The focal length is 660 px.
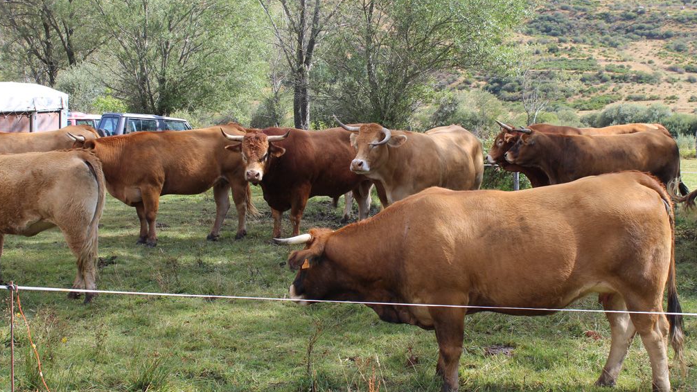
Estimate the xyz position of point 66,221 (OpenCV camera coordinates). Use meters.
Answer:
(-2.98, 0.27, 7.05)

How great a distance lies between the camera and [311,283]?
500 cm

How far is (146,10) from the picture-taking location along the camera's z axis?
87.7 ft

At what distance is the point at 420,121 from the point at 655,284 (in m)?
27.0

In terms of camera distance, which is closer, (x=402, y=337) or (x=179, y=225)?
(x=402, y=337)

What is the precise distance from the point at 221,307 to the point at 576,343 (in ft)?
11.7

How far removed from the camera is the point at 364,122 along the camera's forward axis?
20.7 meters

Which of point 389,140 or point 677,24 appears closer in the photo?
point 389,140

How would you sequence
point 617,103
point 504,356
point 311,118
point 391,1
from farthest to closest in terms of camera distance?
point 617,103, point 311,118, point 391,1, point 504,356

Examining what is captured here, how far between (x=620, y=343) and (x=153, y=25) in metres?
25.4

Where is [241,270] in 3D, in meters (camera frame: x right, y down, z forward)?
(-1.39, 0.97, 8.59)

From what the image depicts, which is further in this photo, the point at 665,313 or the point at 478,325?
the point at 478,325

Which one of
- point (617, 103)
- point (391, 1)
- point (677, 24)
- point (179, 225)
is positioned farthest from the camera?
point (677, 24)

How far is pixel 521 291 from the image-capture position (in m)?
4.47

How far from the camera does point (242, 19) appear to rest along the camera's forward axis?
95.9 feet

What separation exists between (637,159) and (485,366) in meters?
6.36

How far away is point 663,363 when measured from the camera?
4.44 m

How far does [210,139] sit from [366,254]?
6905 millimetres

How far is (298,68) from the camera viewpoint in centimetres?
2112

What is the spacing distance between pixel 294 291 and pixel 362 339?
116 centimetres

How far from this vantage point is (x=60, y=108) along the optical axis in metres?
22.5

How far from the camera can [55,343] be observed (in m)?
5.33

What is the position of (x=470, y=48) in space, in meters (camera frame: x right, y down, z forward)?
(3.54, -4.28, 19.02)
